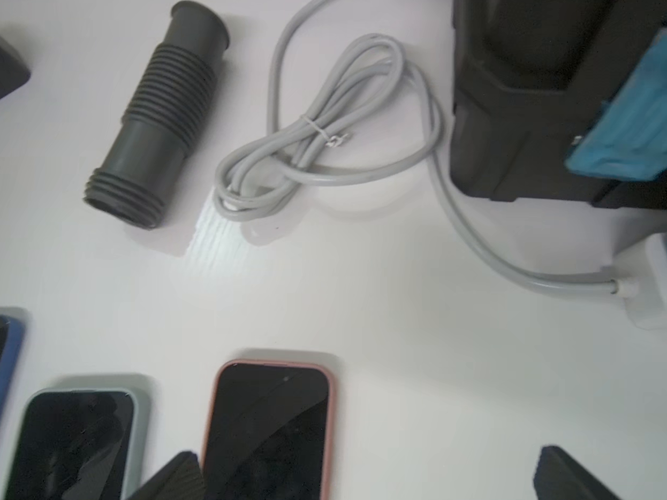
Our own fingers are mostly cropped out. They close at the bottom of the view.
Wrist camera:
Left or right of the claw is the pink phone at (x=267, y=468)?

Left.

How much does the wrist need to advance for the fingertips to be even with the pink phone at (x=267, y=468)? Roughly is fine.

Roughly 71 millimeters.

